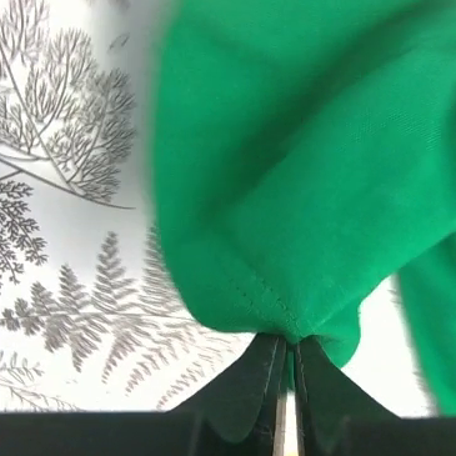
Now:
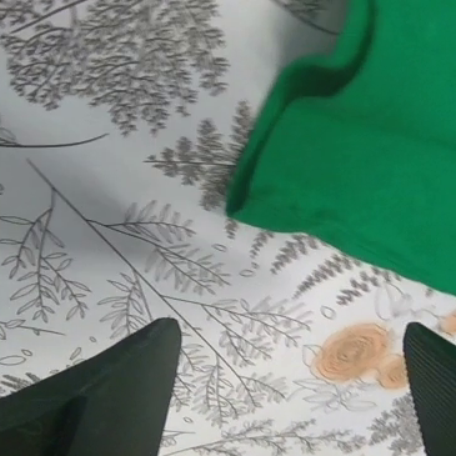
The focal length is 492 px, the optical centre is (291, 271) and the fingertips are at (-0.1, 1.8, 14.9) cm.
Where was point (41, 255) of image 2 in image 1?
out of view
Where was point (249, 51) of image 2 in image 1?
[61, 230]
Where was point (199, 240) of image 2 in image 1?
[49, 378]
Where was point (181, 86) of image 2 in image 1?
[9, 262]
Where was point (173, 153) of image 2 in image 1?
[11, 311]
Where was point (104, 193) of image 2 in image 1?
out of view
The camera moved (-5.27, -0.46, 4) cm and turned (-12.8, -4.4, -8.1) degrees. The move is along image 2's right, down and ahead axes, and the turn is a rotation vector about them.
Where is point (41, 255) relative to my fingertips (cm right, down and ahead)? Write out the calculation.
Same point in image 1: out of view, so can't triangulate
Depth by eye ≈ 15.2 cm
Right of the camera = (x - centre x) × depth / focal length = (41 - 291) × 15.2 / 492 = -7.7 cm
Down from the camera = (y - centre y) × depth / focal length = (255 - 271) × 15.2 / 492 = -0.5 cm
Offset = (right, down, depth) - fingertips = (-7.7, -0.5, 15.2) - (-0.1, 1.8, 14.9) = (-7.6, -2.3, 0.3) cm
Between the fingers? no
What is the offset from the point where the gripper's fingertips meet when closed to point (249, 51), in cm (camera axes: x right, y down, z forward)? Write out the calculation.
Same point in image 1: (61, 230)
Lens distortion: small
With the camera's turn undone = (61, 230) rotated by (12.8, 4.4, 8.1) degrees = (111, 88)
Disparity in x = 111 - 249 = -138 px
Pixels from centre = 111 - 291 = -180 px
Depth = (focal length × move right - pixels from centre × move ahead) / disparity = (492 × (-5.27) - (-180) × 4) / (-138) = (-2592.84 - (-720)) / (-138) = -1872.84 / (-138) = 13.6 cm
Right of the camera = (x - centre x) × depth / focal length = (249 - 291) × 13.6 / 492 = -1.2 cm
Down from the camera = (y - centre y) × depth / focal length = (51 - 271) × 13.6 / 492 = -6.1 cm
Offset = (right, down, depth) - fingertips = (-1.2, -6.1, 13.6) - (-0.1, 1.8, 14.9) = (-1.1, -7.9, -1.3) cm
Between the fingers? no
